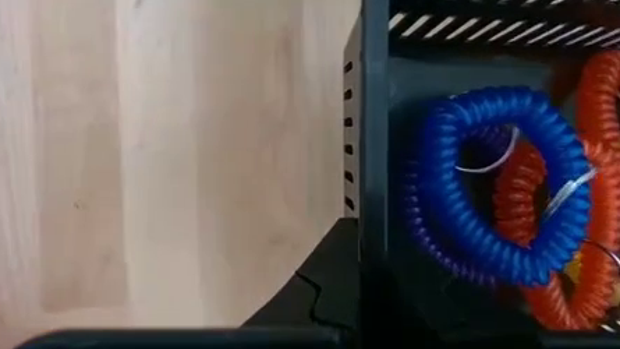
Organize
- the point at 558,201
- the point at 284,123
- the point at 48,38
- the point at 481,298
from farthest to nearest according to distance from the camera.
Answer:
the point at 284,123, the point at 48,38, the point at 558,201, the point at 481,298

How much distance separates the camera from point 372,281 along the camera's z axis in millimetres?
84

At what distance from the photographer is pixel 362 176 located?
8.7 centimetres

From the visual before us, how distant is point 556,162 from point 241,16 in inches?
8.75

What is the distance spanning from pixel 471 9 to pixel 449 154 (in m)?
0.046

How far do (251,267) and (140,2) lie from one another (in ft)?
0.615

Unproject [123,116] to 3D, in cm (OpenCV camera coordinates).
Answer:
(-11.6, -3.6, 27.9)

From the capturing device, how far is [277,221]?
0.318 meters

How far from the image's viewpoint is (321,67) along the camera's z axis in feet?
1.046

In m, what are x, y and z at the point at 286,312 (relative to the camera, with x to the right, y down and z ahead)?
(-0.003, 0.019, 0.062)

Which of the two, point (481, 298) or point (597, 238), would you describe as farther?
point (597, 238)

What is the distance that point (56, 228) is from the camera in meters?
0.273

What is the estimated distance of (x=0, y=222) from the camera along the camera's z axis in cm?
26.3

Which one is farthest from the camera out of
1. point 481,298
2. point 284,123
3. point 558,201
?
point 284,123

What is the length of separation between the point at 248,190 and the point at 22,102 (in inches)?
5.69

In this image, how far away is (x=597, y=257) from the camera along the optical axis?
16.2cm

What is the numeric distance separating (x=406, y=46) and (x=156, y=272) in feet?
0.706

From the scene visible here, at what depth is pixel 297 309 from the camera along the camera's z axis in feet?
0.205

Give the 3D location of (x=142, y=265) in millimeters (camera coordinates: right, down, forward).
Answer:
(-107, 58, 291)

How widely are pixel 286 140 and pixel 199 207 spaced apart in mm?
74

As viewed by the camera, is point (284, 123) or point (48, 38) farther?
point (284, 123)

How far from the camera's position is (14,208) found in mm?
264

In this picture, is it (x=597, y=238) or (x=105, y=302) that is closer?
(x=597, y=238)
